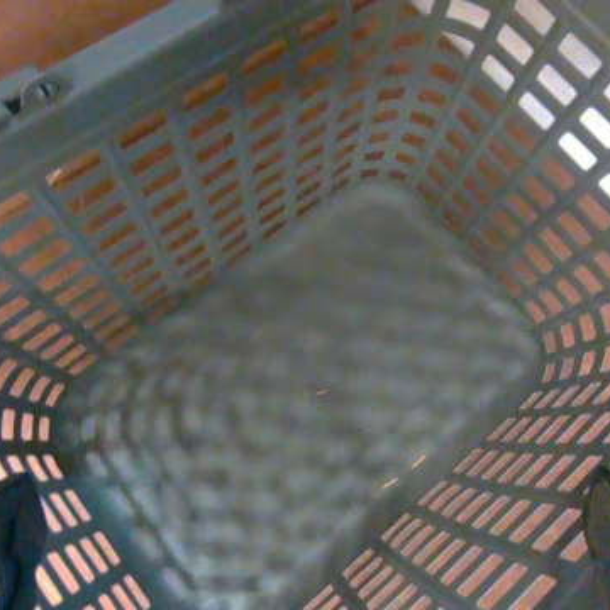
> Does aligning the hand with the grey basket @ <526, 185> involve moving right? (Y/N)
Y.
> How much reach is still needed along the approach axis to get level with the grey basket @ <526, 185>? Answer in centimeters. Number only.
29.9
